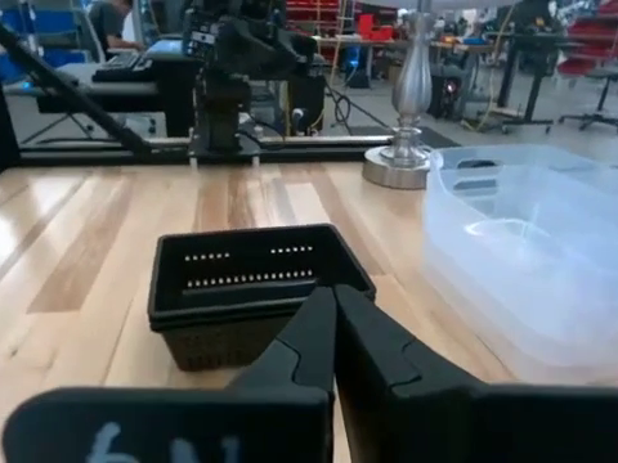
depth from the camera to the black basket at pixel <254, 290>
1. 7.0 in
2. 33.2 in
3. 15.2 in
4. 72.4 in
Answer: 3. 15.2 in
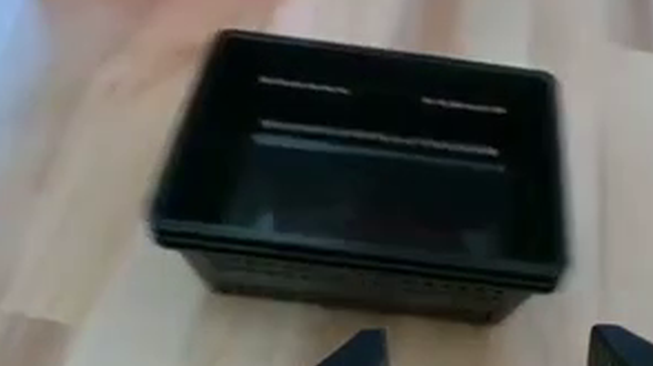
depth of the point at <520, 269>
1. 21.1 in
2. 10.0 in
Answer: 2. 10.0 in
